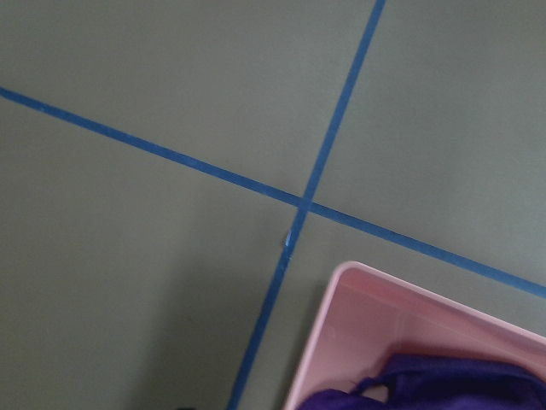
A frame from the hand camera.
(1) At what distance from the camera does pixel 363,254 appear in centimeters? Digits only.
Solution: 37.4
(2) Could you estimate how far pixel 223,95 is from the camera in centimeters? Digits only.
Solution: 40.9
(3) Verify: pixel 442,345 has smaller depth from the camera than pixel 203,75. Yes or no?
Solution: Yes
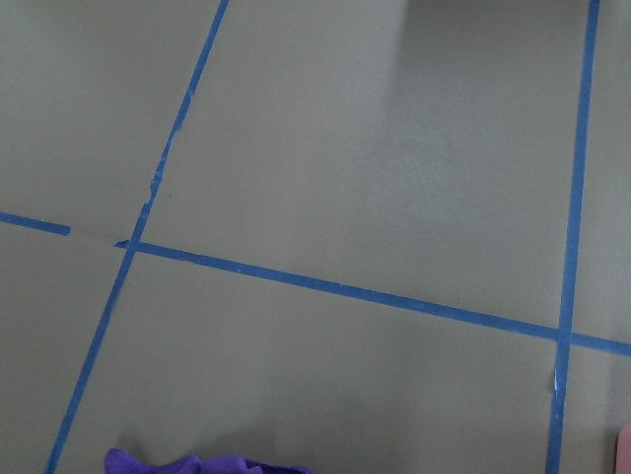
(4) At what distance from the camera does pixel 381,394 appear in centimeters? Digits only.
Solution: 37.9
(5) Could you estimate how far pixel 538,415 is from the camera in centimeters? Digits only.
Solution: 36.0
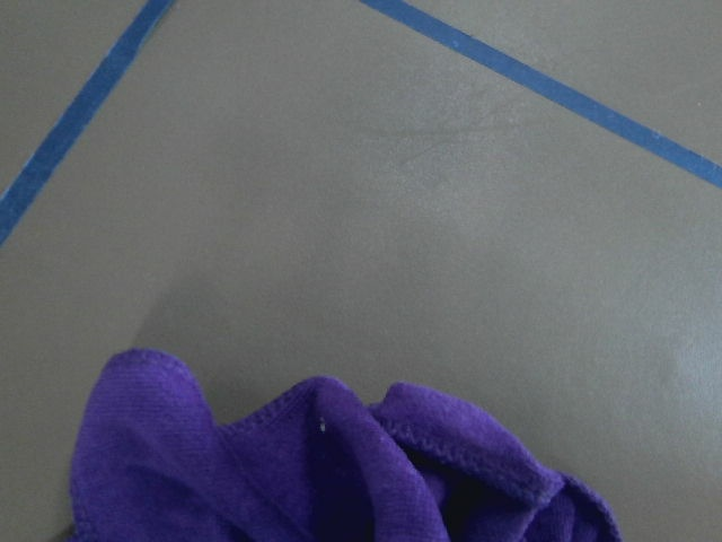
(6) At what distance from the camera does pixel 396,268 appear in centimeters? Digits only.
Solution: 19.9
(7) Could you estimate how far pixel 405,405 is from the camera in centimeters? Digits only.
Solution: 16.8
